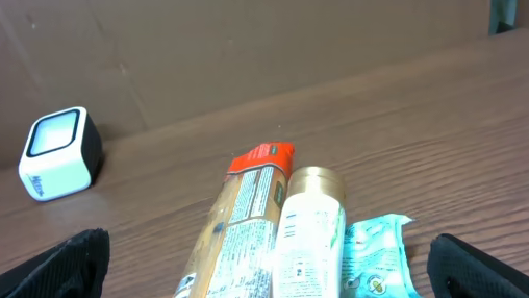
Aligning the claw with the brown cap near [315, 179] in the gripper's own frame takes 35 mm right and 76 mm down.
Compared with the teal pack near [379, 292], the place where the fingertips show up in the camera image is higher.
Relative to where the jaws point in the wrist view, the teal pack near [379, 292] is 128 mm down.
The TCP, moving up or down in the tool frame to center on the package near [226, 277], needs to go 117 mm down.
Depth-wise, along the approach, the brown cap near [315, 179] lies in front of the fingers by 150 mm.
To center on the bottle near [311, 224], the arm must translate right.
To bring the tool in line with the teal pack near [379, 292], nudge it right.
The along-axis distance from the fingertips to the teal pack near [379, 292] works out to 90 mm.
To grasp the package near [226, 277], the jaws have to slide left.
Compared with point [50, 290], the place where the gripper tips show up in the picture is higher.
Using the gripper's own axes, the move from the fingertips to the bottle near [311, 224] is 29 mm right, 89 mm down and 114 mm forward.
